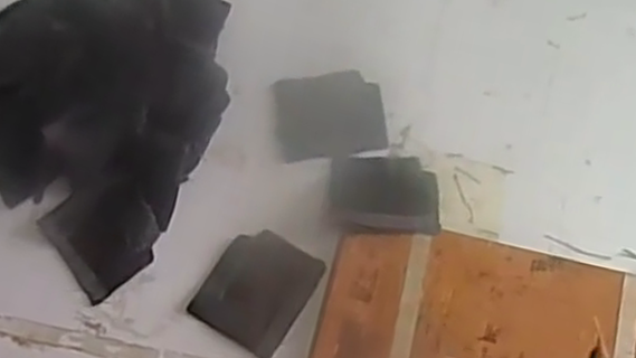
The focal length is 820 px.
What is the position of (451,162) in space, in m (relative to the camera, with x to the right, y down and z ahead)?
(0.070, -0.008, 0.428)

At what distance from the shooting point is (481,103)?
43.9 cm

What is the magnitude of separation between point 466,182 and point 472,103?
4.5cm

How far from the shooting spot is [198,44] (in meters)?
0.433

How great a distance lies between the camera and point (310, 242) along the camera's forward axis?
41.5cm

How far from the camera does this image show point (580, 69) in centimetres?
44.0

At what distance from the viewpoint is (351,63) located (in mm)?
448

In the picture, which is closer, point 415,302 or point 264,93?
point 415,302

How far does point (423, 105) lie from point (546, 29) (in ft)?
0.274

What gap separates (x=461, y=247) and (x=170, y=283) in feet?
0.477

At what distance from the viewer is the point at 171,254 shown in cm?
42.0

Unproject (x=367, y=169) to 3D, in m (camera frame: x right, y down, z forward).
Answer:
(0.026, -0.005, 0.428)

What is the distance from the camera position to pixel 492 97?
439 millimetres

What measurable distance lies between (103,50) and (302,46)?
10.6cm

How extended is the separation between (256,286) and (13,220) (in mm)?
133

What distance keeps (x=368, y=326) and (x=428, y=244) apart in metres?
0.050

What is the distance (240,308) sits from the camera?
409 millimetres

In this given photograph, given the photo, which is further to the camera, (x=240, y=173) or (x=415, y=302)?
(x=240, y=173)

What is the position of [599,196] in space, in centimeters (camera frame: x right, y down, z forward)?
(14.4, 0.9, 41.5)

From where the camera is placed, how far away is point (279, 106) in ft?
1.463
